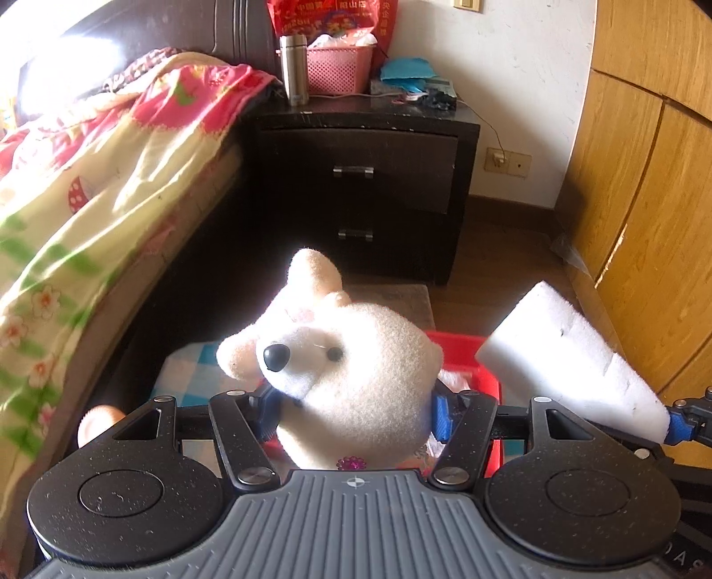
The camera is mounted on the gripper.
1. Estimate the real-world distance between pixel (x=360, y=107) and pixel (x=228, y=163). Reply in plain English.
roughly 32.1cm
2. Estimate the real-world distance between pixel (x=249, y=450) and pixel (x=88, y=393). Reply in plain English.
About 43.8cm apart.
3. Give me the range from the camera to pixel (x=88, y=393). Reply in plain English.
33.0cm or so.
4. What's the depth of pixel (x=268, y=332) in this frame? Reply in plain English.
It's 11.6cm away.
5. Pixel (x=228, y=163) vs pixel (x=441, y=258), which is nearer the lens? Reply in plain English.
That's pixel (x=228, y=163).
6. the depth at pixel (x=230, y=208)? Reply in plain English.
Approximately 70.1cm.
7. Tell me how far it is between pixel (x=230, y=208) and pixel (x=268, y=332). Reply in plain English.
Best guess: 67.6cm.
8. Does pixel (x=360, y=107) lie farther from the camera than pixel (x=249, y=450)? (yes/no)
yes
